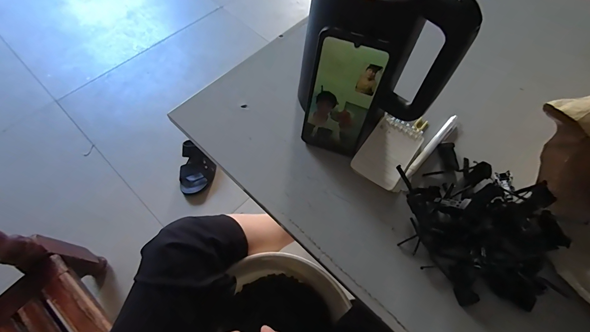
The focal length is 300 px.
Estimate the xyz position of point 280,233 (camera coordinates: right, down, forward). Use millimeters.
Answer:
(-31, 145, 637)

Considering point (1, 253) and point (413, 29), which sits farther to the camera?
point (1, 253)

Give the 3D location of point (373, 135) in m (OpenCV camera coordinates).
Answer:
(0.115, -0.044, 0.436)

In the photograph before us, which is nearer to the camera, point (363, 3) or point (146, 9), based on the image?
point (363, 3)

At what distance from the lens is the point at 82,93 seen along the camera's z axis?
115.1 cm

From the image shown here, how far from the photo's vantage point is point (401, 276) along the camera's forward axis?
35.3 centimetres

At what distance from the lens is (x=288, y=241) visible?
2.152 feet

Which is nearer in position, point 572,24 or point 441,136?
point 441,136

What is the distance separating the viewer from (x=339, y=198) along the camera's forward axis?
0.398m

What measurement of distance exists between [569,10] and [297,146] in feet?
2.265

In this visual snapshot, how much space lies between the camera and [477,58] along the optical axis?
30.26 inches

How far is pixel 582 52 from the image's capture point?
0.627m

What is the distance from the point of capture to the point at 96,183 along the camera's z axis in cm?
98.9

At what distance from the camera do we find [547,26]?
664 mm

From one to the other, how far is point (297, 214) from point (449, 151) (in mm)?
241

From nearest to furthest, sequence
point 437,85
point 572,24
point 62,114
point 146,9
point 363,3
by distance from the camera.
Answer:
1. point 363,3
2. point 437,85
3. point 572,24
4. point 62,114
5. point 146,9

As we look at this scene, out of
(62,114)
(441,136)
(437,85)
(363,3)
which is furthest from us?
(62,114)

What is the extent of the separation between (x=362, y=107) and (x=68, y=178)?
1.052 metres

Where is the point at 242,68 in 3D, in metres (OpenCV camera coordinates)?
(-0.087, -0.161, 0.491)

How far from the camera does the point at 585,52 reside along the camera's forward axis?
2.048 ft

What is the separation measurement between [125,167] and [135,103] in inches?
10.97

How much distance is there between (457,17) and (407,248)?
257mm

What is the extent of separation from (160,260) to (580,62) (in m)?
0.908
